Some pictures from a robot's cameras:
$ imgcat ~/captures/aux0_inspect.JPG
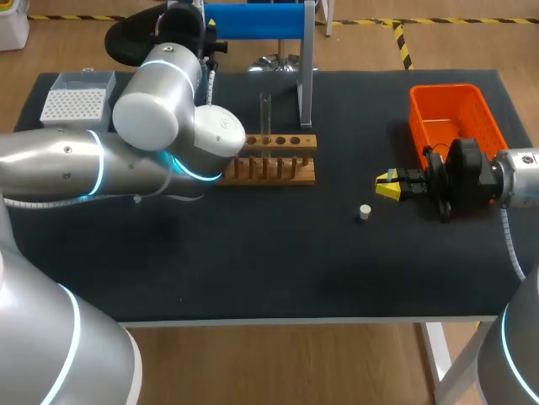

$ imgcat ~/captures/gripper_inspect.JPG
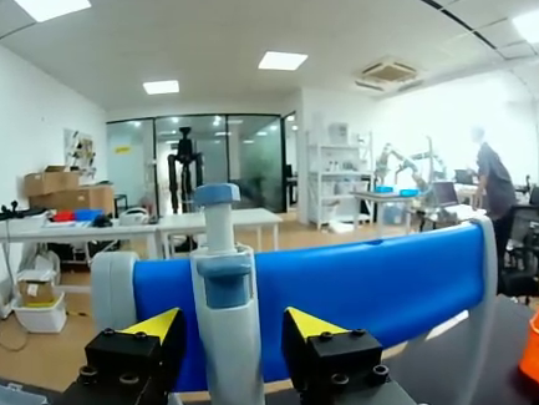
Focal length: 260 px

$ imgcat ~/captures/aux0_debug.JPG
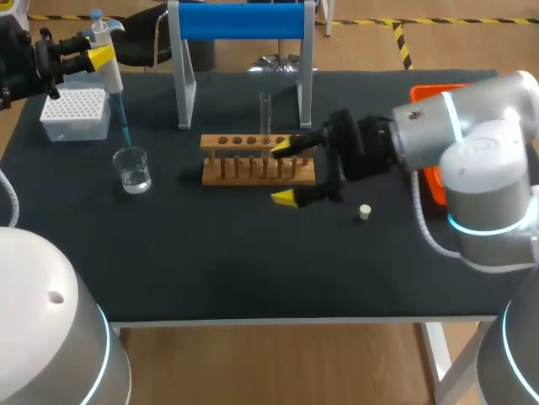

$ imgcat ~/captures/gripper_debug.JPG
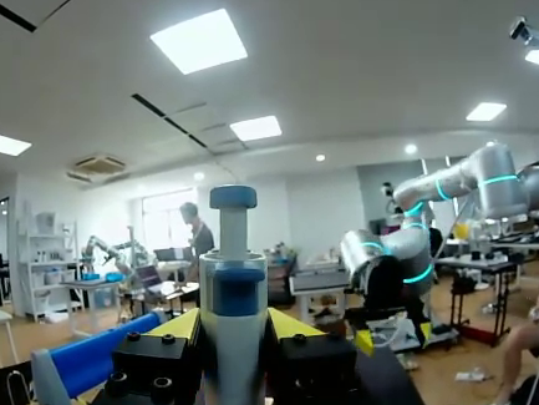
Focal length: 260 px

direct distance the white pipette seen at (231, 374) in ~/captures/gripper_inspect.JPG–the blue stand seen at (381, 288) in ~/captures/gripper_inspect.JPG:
0.1 m.
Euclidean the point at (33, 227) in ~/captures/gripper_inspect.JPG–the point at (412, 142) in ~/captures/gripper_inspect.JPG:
6.3 m.
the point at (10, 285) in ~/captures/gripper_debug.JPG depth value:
2.8 m.
